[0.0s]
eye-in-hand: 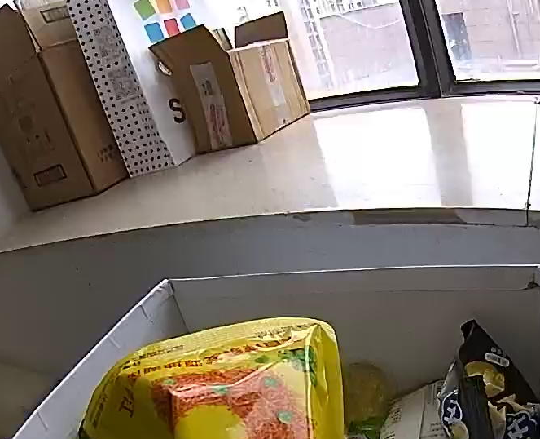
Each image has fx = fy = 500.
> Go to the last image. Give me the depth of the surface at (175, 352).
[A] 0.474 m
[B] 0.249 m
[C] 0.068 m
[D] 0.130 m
[D]
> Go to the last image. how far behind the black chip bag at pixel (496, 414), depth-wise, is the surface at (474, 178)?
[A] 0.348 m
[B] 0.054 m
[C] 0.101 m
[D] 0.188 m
[D]
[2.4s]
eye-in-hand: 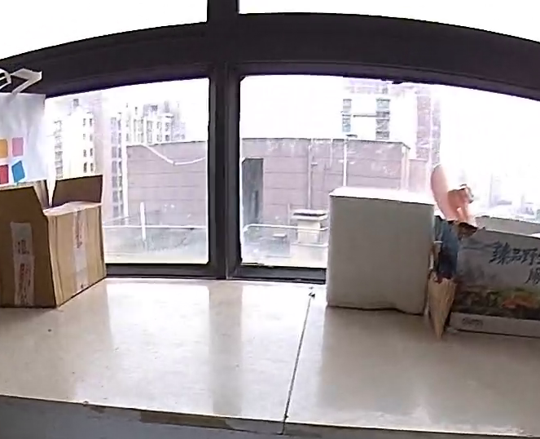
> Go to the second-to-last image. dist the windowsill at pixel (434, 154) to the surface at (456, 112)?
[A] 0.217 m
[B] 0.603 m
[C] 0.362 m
[A]
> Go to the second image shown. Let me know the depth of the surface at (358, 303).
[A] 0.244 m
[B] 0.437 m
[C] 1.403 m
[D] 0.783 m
[D]
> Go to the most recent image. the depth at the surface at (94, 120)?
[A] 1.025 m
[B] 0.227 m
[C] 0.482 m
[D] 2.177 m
[A]
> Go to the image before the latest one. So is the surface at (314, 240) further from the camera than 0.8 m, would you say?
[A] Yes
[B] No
[B]
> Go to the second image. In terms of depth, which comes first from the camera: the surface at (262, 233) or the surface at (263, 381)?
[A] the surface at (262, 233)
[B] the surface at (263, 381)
[B]
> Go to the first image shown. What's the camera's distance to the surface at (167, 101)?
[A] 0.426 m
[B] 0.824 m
[B]
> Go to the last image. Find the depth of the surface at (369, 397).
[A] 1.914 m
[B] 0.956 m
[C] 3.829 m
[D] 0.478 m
[D]
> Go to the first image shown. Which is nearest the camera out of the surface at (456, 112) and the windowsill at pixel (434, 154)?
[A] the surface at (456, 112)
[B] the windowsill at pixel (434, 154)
[B]
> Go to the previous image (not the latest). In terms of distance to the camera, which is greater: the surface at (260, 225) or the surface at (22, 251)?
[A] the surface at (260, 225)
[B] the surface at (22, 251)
[B]
